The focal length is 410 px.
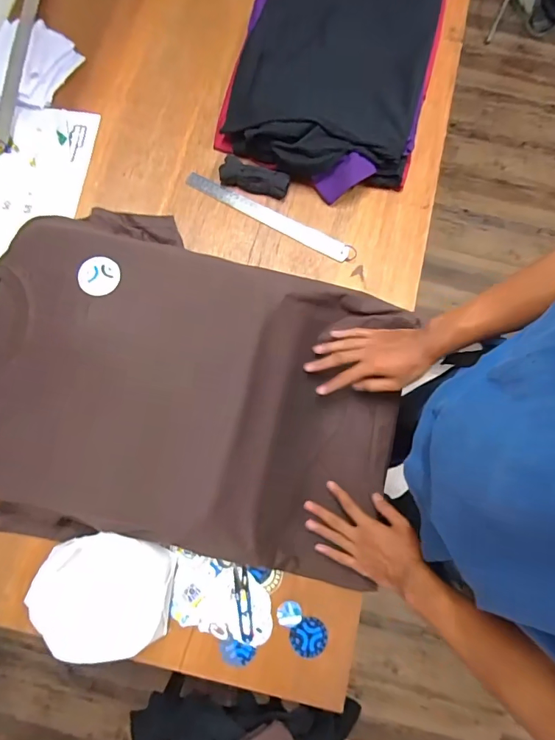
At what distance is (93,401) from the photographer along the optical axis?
56.1 cm

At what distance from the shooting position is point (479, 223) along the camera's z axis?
1.64m

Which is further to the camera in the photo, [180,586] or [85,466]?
[180,586]

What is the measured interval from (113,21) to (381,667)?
1.90 meters

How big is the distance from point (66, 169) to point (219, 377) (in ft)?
1.68

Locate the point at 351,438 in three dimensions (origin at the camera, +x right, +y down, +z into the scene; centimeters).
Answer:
(12.0, 11.2, 67.2)

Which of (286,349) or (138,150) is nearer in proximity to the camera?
(286,349)

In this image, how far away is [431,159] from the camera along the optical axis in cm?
78.4

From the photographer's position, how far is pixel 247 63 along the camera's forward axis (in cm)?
82.1

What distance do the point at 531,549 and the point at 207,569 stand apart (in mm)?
484

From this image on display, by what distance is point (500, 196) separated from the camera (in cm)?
166.6

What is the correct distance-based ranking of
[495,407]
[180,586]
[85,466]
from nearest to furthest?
[495,407]
[85,466]
[180,586]

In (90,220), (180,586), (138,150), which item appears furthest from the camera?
(138,150)

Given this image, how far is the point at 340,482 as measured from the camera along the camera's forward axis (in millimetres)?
665

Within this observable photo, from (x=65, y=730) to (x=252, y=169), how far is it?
5.602 ft

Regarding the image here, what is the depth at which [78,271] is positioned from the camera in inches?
24.14

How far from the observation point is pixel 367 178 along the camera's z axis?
0.74m

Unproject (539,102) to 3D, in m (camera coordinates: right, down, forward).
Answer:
(1.118, -1.140, 1.758)

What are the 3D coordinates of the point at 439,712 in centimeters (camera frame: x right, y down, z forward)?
(51.1, 108.3, 130.4)

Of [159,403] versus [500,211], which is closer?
[159,403]

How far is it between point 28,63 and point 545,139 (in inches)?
74.89

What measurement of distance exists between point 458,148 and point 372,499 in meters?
1.60

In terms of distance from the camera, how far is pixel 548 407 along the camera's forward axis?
33.0 cm
